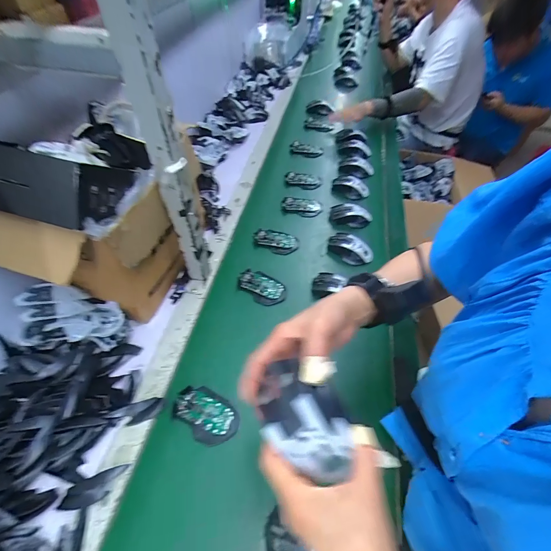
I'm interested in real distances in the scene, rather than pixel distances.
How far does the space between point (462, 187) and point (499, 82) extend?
789 millimetres

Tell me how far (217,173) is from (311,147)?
35.4cm

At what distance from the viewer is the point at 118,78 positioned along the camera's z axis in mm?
429

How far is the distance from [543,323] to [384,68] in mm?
1889

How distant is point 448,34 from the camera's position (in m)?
1.11

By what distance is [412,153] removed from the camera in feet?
4.26

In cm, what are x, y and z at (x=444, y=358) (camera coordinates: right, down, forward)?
(14.9, 7.3, 26.4)

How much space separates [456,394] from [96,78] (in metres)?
0.60

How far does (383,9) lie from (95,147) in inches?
59.52

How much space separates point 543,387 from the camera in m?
0.18

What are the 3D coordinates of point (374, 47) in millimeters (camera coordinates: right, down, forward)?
(469, -1083, 1419)

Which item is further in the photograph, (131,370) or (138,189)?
(131,370)

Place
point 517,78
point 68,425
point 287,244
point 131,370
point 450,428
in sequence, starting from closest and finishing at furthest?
point 450,428 < point 68,425 < point 131,370 < point 287,244 < point 517,78

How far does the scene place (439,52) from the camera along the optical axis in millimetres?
1119

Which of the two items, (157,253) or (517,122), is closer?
(157,253)

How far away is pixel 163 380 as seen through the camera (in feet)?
1.81

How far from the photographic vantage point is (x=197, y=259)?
2.065ft

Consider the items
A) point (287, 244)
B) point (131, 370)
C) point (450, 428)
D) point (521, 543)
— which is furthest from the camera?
point (287, 244)

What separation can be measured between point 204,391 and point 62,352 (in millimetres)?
281

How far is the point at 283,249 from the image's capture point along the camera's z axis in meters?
0.77

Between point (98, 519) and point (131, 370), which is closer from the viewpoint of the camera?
point (98, 519)

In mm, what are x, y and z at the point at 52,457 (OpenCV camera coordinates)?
(-344, 281, 461)

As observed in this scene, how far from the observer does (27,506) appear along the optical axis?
43.6cm
